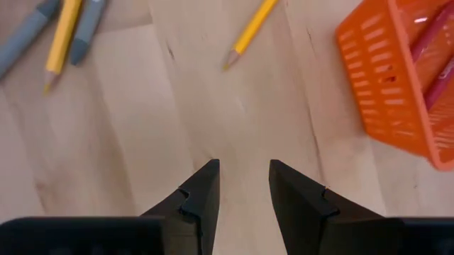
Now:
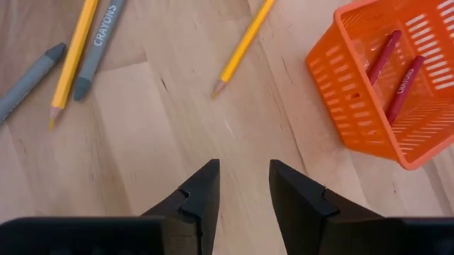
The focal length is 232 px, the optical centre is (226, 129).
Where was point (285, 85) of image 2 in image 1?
[307, 60]
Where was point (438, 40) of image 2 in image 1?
out of view
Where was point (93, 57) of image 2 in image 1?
[92, 15]
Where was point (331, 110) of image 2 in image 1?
[358, 93]
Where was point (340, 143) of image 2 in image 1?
[361, 130]
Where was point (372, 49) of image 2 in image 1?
[416, 22]
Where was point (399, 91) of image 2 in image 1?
[441, 76]
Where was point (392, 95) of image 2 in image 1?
[431, 80]
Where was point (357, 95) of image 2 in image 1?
[392, 79]
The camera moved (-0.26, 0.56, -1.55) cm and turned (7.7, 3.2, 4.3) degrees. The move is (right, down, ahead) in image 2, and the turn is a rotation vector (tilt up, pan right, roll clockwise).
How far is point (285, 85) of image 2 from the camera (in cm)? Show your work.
Same point in image 1: (307, 60)
Lens distortion: small
Without the rotation = (307, 60) rotated by (-7.7, -3.2, -4.3) degrees = (286, 89)
Shift in y = 89 - 85 = 4 px, too small to triangulate
Estimated depth ~ 19.2 cm
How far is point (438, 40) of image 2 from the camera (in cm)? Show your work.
Same point in image 1: out of view, so can't triangulate
Estimated depth ~ 21.4 cm
